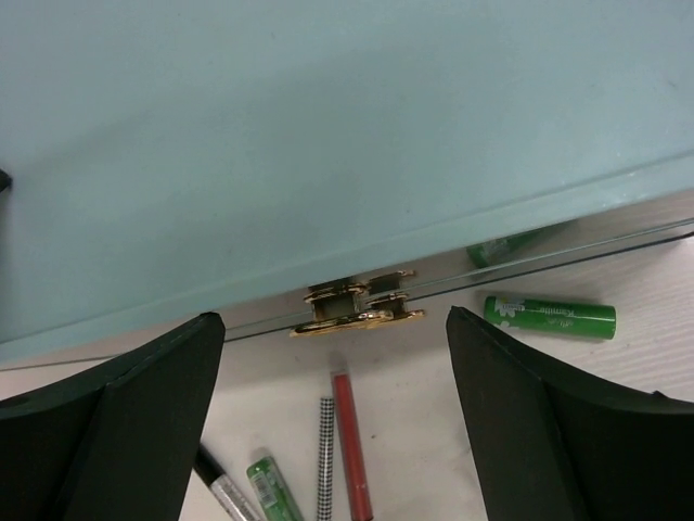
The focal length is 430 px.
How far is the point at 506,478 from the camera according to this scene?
94 millimetres

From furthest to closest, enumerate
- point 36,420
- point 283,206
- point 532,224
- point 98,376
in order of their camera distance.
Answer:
point 283,206, point 532,224, point 98,376, point 36,420

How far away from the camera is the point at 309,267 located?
0.132 meters

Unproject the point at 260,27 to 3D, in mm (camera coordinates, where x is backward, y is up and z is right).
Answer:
(-147, 81, -30)

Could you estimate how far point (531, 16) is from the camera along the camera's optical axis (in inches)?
4.63

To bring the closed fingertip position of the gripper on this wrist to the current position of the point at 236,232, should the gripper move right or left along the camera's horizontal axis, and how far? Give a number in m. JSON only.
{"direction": "left", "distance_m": 0.032}

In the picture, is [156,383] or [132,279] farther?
[132,279]

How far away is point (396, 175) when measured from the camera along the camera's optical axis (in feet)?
0.414

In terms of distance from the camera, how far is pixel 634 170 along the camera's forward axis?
0.106 metres

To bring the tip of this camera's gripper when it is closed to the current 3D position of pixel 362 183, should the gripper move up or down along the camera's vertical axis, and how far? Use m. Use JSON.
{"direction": "up", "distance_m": 0.043}

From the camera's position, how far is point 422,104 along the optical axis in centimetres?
12.5

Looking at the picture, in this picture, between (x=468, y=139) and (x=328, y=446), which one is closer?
(x=468, y=139)

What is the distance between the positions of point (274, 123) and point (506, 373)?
10.3 centimetres

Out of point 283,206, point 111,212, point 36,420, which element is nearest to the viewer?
point 36,420

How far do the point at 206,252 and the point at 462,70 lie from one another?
0.323ft

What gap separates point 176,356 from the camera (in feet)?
0.358

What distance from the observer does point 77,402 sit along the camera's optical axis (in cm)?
7.3

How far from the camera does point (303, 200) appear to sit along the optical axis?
135 mm

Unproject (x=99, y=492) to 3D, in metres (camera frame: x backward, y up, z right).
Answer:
(-0.076, -0.041, -0.045)

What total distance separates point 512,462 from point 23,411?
9.1 cm

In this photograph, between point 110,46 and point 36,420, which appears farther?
point 110,46

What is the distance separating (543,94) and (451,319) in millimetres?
73

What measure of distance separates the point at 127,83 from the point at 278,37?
66mm

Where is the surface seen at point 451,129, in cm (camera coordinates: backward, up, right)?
(-12.2, 3.8, 2.9)

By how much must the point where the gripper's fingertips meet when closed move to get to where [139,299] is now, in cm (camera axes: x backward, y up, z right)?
(-0.2, 0.7, -6.9)

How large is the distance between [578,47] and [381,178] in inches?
2.47

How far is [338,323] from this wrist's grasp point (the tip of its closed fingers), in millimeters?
13
